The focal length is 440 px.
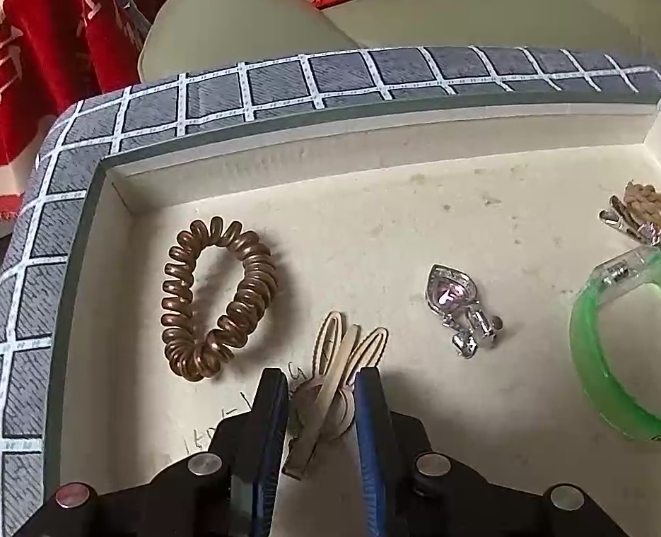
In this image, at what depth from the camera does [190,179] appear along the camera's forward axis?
0.580ft

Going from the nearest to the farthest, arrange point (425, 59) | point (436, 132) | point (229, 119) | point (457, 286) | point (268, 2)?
point (457, 286)
point (436, 132)
point (229, 119)
point (425, 59)
point (268, 2)

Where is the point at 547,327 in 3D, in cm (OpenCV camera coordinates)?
(7.7, 2.1, 14.1)

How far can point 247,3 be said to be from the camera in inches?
19.63

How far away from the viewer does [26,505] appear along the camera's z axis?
0.11m

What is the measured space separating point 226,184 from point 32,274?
100 millimetres

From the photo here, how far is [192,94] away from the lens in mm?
246

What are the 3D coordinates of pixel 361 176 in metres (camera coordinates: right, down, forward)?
(0.014, -0.040, 0.189)

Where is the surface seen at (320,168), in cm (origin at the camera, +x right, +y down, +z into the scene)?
(-0.4, -4.3, 18.5)

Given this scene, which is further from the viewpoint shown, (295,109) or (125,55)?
(125,55)

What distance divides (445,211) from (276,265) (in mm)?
72

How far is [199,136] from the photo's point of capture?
0.538 ft

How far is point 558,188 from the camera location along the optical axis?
18.1cm

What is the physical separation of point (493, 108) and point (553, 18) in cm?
52.7

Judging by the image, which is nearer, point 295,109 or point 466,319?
point 466,319

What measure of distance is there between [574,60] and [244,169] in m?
0.26

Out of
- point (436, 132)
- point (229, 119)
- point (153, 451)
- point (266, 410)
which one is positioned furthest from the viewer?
point (229, 119)

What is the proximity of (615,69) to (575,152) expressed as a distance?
0.14 meters

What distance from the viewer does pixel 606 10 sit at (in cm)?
55.0

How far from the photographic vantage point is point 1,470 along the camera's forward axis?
114mm

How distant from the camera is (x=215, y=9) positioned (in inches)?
19.01

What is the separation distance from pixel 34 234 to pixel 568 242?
0.24 meters

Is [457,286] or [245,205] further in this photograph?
[245,205]
